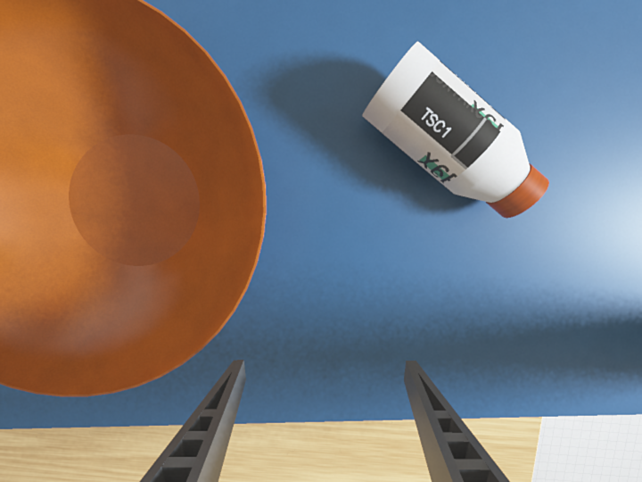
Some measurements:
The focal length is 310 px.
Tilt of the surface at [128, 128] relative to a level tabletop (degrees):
32
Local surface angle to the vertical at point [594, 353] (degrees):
90
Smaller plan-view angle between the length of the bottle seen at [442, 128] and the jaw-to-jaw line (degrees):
39
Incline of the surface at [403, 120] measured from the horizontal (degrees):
47
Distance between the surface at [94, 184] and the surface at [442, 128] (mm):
210
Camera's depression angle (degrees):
84
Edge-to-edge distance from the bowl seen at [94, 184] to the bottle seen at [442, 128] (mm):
64
